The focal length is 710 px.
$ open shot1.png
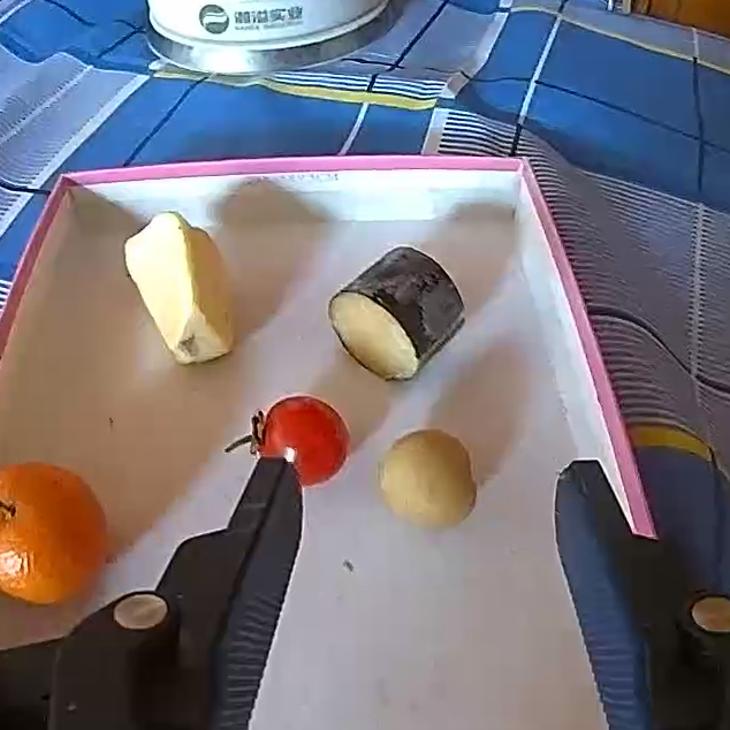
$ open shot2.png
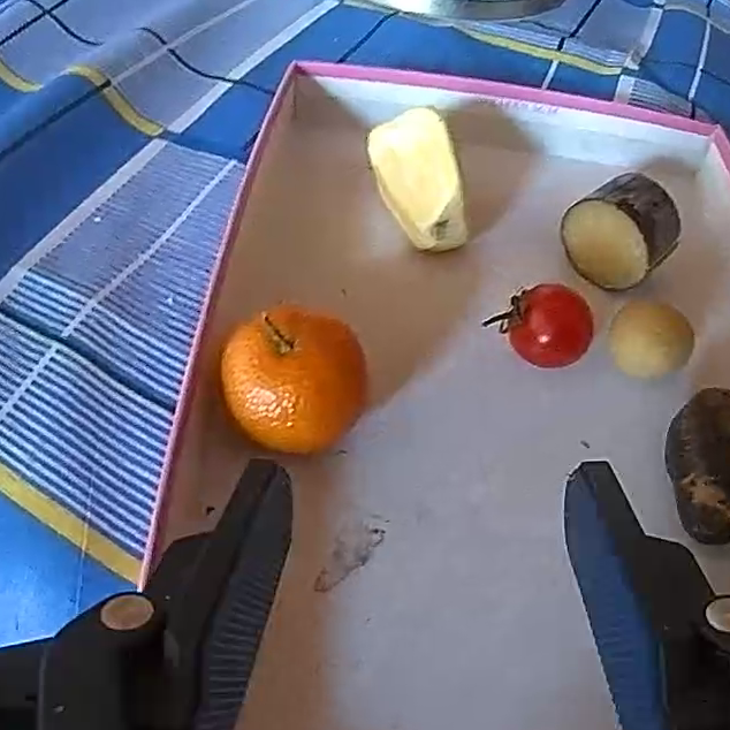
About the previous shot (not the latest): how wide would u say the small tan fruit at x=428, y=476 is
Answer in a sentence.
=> The small tan fruit at x=428, y=476 has a width of 0.025 meters.
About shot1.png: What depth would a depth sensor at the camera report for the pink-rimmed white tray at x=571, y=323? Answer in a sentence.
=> The distance from the camera to the pink-rimmed white tray at x=571, y=323 comes out to 0.223 meters.
